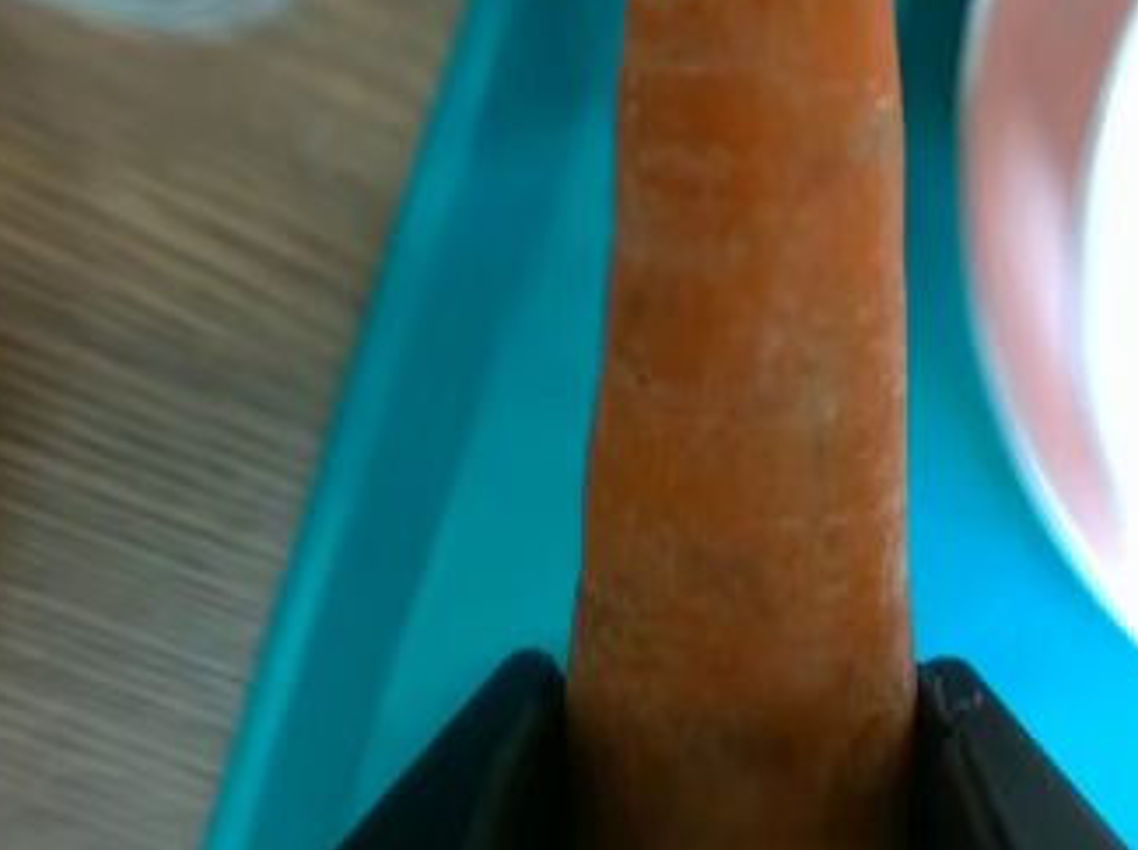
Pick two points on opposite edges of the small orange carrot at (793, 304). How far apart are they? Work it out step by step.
True span ≈ 2.2 cm
Opposite edges: (611, 304), (901, 304)
Span in pixels = 901 - 611 = 290 px
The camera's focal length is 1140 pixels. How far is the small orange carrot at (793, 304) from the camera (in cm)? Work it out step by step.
Depth = focal length * true span / span in pixels = 1140 * 2.2 / 290 = 8.6 cm
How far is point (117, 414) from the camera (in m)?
0.161
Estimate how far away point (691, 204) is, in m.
0.086
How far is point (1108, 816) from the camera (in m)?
0.176
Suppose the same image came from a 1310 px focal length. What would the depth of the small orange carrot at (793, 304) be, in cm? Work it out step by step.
Depth = focal length * true span / span in pixels = 1310 * 2.2 / 290 = 9.9 cm
